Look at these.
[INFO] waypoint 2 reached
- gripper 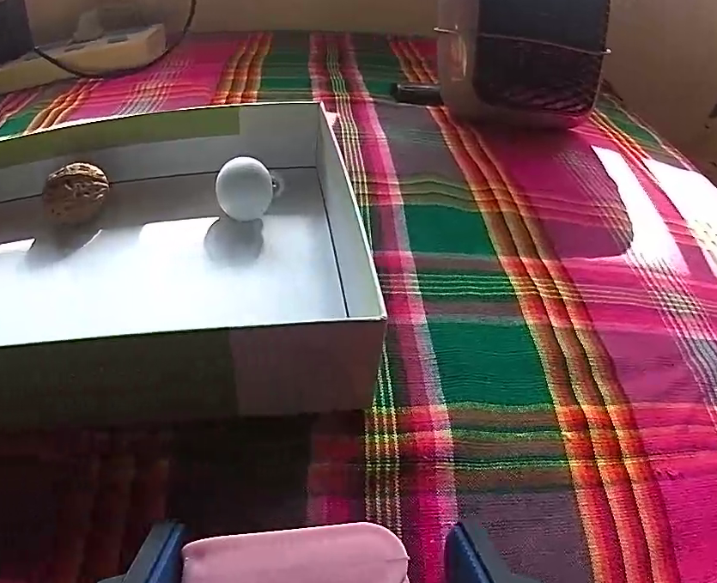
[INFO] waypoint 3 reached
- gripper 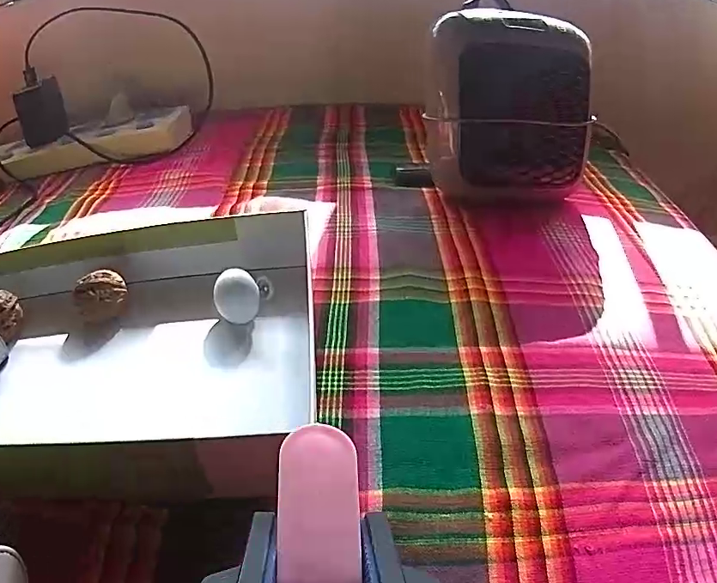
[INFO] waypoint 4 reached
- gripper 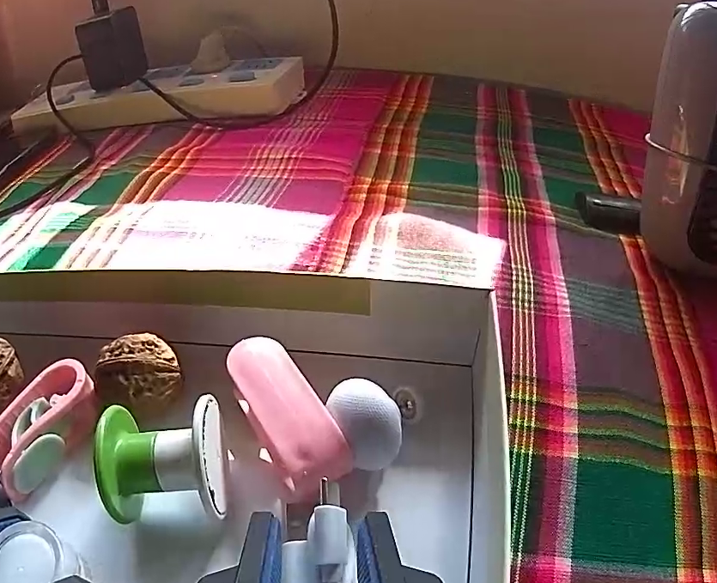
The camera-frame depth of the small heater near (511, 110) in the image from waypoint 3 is 31.6 cm.
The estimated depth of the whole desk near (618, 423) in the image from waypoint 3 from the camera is 20.2 cm.
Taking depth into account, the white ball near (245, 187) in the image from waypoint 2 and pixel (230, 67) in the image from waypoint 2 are 24.9 cm apart.
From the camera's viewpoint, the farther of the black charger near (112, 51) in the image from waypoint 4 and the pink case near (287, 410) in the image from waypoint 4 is the black charger.
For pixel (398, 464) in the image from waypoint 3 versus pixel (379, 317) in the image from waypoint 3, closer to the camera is pixel (398, 464) in the image from waypoint 3.
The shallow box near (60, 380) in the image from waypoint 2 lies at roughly 11.8 cm from the camera.
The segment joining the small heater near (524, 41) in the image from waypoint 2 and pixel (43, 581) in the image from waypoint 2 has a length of 34.4 cm.
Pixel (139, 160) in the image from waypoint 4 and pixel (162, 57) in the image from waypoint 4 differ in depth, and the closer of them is pixel (139, 160) in the image from waypoint 4.
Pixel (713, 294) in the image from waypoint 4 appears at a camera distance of 21.8 cm.
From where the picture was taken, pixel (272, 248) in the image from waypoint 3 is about 28.0 cm away.
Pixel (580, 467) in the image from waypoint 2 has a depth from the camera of 13.9 cm.
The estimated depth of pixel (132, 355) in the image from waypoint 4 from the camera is 15.2 cm.
